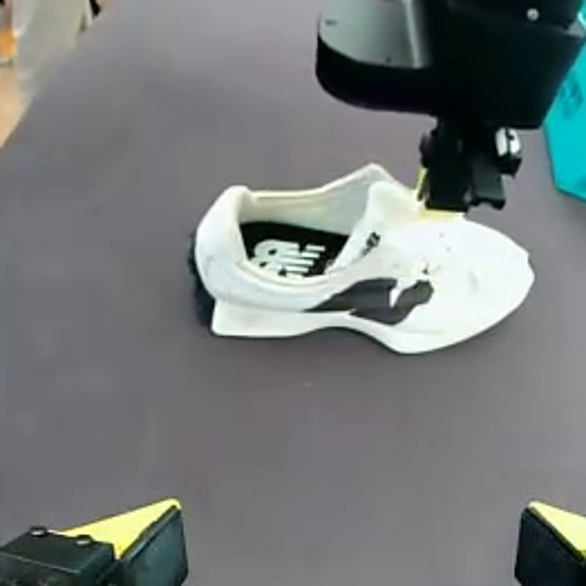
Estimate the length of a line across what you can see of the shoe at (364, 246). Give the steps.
True size ≈ 12.9 cm
Opposite edges: (356, 332), (372, 167)
Size in pixels = sqrt((372 - 356)^2 + (332 - 167)^2) = 166 px
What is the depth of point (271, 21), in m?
0.52
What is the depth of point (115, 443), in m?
0.32
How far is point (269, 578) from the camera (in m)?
0.32
